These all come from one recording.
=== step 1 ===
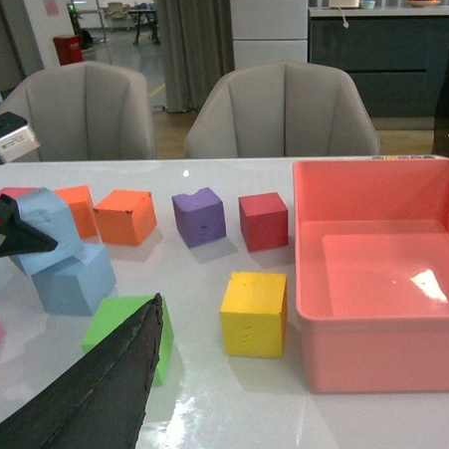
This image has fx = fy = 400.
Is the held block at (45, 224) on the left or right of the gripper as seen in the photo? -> left
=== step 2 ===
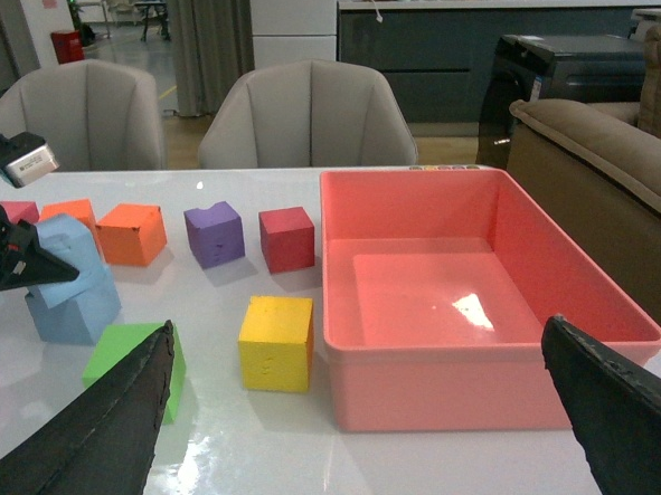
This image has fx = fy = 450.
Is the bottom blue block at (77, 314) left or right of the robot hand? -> left
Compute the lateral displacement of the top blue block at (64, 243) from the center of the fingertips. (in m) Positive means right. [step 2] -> -0.233
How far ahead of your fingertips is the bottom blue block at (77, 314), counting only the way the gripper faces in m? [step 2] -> 0.263
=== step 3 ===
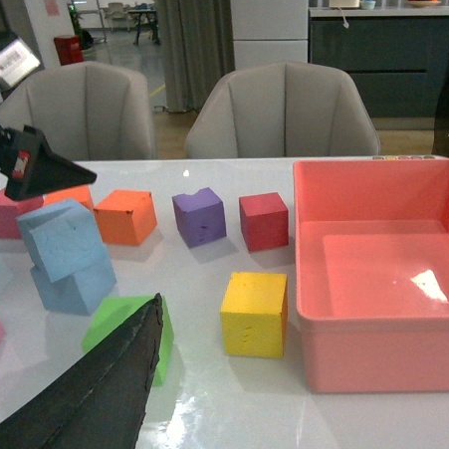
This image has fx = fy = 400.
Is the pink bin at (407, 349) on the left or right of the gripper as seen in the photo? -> right
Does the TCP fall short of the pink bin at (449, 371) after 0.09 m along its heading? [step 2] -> Yes
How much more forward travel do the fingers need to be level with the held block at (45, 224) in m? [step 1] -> 0.266
